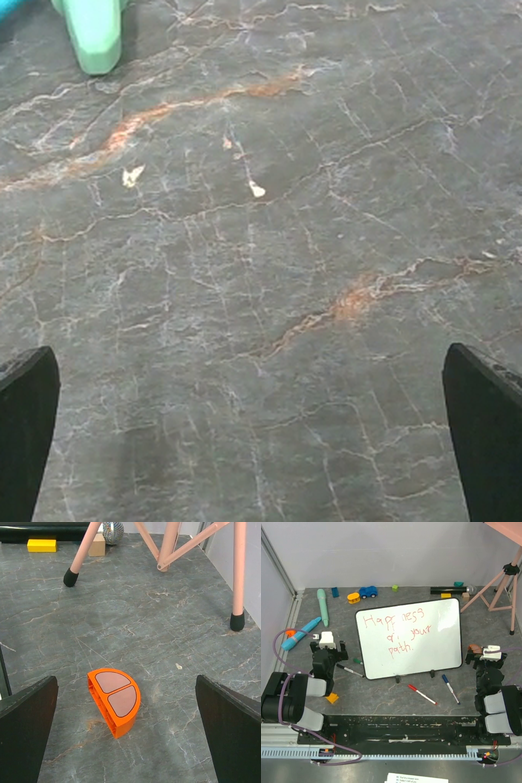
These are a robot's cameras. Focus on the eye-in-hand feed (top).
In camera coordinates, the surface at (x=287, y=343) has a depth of 0.22m.
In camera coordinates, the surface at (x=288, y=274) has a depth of 0.23m.
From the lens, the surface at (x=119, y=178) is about 0.25m away.
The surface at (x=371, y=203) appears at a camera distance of 0.24m.
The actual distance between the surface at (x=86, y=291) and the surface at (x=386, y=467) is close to 0.11m.
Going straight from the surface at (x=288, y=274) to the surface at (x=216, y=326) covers 0.03m.
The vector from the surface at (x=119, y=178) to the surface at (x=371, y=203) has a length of 0.09m.
